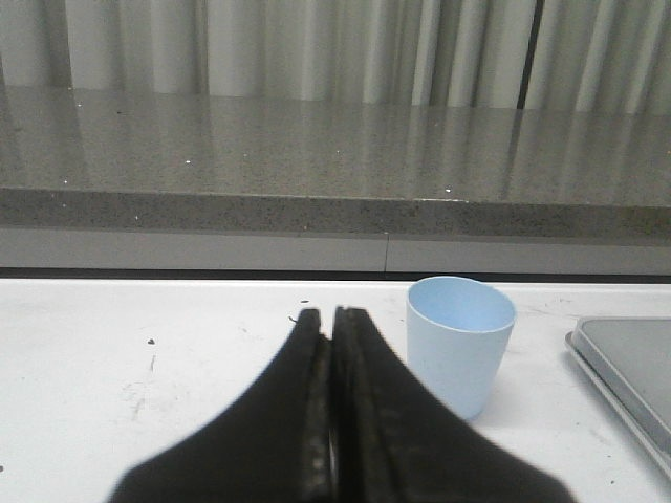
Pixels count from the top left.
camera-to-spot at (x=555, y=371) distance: 0.431 m
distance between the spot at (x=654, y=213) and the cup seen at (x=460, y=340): 0.346 m
